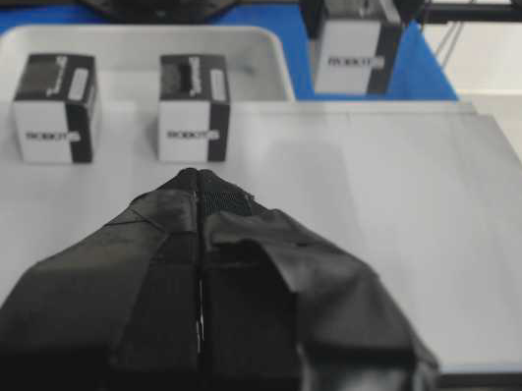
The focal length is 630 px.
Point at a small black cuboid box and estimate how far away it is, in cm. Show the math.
Location: (195, 99)
Opposite edges: (159, 108), (229, 108)
Apparent size = 229 - 159 = 70 px
Actual size ≈ 4.7 cm
Depth = focal length · actual size / apparent size = 630 · 4.7 / 70 = 42.3 cm
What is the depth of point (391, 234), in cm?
41.1
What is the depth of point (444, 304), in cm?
37.2
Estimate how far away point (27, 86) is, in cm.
41.6
